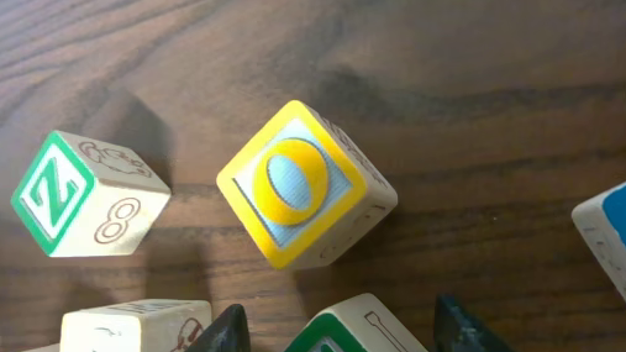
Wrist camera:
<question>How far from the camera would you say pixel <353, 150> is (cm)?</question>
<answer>Roughly 10.7 centimetres.</answer>
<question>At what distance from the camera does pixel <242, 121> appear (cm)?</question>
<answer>Roughly 13.8 centimetres.</answer>
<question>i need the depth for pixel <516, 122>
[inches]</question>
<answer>Roughly 4.0 inches.</answer>
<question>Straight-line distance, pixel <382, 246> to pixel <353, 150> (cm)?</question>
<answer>Roughly 2.8 centimetres.</answer>
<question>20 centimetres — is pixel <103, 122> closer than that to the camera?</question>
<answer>Yes.</answer>
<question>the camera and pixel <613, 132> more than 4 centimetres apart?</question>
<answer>Yes.</answer>
